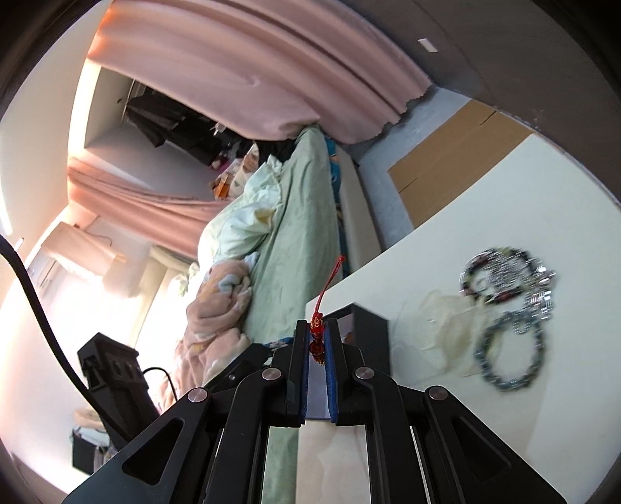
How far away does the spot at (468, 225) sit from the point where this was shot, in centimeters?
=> Approximately 21.6 centimeters.
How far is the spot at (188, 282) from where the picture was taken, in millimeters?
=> Estimated at 2026 millimeters.
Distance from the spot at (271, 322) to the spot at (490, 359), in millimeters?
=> Best guess: 430 millimeters.
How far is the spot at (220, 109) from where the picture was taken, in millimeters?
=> That's 1131 millimeters.
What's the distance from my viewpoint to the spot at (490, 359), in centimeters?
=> 14.5 centimeters or so.
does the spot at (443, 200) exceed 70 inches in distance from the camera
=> no
